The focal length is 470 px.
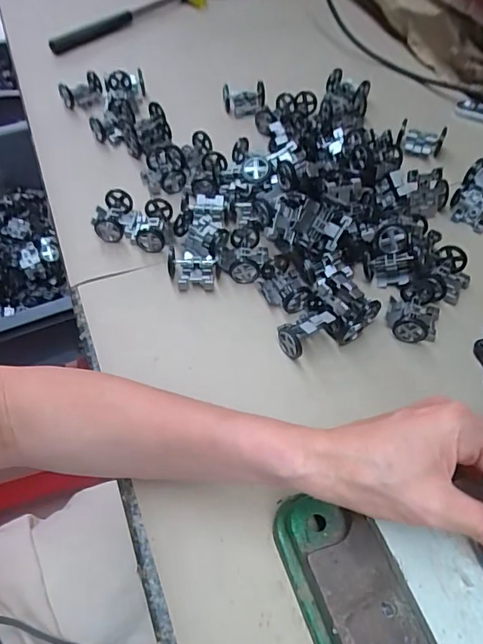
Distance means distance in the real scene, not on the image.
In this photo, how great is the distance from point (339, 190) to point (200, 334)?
0.180m

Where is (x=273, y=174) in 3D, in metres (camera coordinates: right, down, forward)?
(0.029, -0.136, 0.480)

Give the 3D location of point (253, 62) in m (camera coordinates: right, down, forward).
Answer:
(0.015, -0.385, 0.786)

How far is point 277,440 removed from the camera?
10.23 inches

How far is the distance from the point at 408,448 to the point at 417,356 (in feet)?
0.595

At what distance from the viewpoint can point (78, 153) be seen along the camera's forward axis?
26.71 inches

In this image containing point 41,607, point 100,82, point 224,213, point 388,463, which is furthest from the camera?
point 100,82

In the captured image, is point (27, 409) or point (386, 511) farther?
point (27, 409)

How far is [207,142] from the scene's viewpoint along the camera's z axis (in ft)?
1.795

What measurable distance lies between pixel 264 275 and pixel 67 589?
343mm

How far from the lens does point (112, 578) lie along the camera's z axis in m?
0.414

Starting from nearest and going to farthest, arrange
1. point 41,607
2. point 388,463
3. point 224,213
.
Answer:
point 388,463, point 41,607, point 224,213

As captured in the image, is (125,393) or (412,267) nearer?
(125,393)

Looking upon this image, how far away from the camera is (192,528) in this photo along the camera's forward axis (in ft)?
1.013

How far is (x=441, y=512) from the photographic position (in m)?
0.231

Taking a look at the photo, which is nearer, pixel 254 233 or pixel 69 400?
pixel 69 400

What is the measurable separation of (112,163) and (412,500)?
582mm

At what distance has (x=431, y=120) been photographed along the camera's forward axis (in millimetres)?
621

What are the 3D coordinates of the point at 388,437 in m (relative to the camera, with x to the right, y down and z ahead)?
(0.076, 0.061, 0.245)

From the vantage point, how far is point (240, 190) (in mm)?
491

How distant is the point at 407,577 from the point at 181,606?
0.141 metres

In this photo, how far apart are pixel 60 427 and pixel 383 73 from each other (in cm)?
64.7

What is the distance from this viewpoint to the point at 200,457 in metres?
0.272
